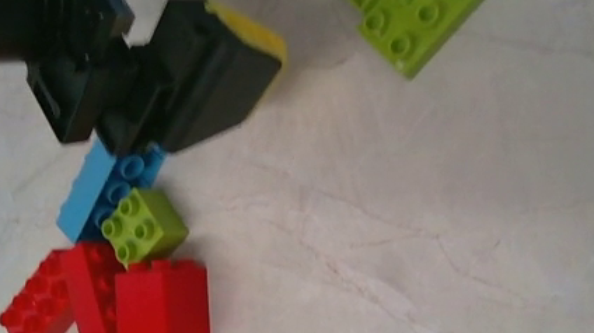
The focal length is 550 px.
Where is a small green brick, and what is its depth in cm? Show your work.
Pixel: (146, 228)
Edge pixels: (113, 246), (173, 207)
Size in the image = √((173 - 113)² + (246 - 207)²) = 72 px
Physical size ≈ 3.6 cm
Distance = focal length · physical size / size in the image = 550 · 3.6 / 72 = 27.5 cm
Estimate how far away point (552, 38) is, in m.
0.204
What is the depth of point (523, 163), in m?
0.207
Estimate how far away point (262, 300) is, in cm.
26.1
